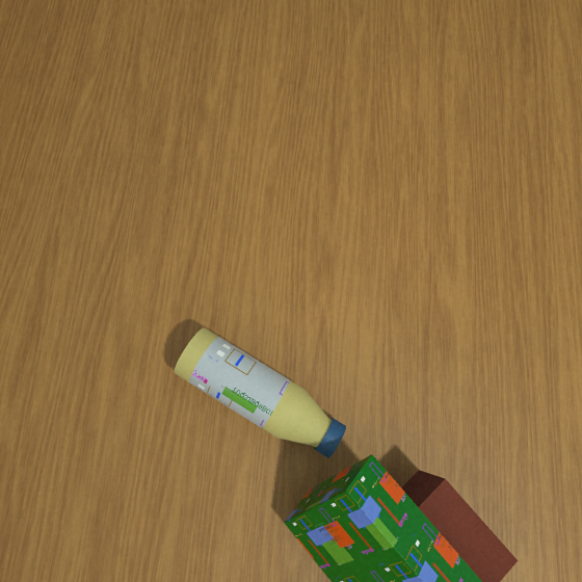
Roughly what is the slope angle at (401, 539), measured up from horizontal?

36 deg

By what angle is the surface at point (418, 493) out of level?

90 deg

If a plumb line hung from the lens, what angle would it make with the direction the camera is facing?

15 deg

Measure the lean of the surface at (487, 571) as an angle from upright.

90 deg

